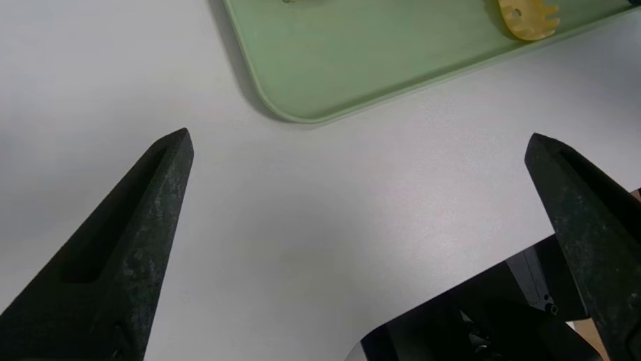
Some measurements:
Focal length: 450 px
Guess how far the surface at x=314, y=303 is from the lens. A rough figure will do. Seen from the camera, the surface at x=314, y=303 lies at a depth of 29 centimetres.
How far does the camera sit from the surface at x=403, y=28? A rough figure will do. The depth of the surface at x=403, y=28 is 30 centimetres.
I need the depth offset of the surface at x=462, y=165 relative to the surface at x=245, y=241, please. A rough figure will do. Taking the surface at x=245, y=241 as the reference, the surface at x=462, y=165 is farther away by 5 centimetres.
